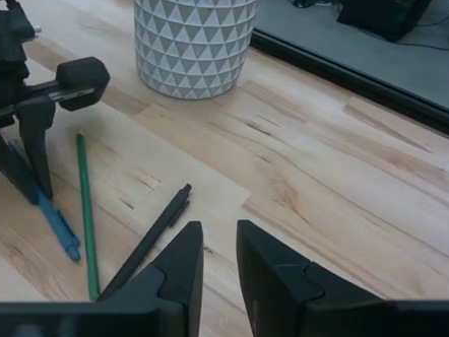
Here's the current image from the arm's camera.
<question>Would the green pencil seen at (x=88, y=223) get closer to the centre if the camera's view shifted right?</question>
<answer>no</answer>
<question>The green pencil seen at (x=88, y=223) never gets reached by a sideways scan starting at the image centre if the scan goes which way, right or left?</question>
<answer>right</answer>
